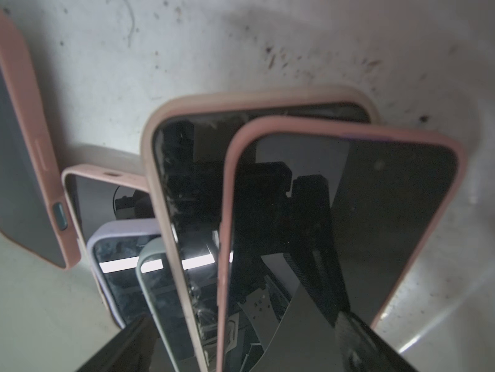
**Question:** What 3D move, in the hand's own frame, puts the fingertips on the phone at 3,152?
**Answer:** 14.2 centimeters to the left, 5.5 centimeters up and 5.4 centimeters forward.

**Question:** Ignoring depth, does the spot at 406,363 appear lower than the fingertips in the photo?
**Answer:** Yes.

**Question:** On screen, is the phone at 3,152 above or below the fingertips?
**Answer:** Above.

